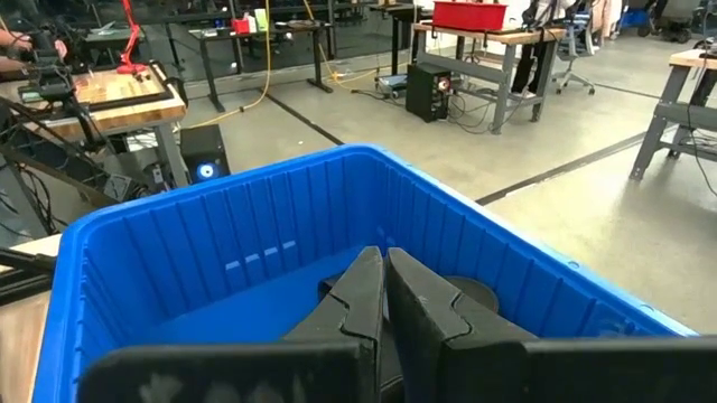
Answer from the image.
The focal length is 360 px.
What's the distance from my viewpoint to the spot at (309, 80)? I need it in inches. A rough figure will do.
206 inches

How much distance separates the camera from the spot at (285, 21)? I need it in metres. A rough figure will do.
4.66 metres

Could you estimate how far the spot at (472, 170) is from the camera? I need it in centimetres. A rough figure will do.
279 centimetres

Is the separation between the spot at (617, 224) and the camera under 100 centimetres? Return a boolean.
false

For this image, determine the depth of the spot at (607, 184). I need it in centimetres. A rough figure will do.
257 centimetres

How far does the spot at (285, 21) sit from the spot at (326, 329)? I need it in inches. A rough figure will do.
205 inches

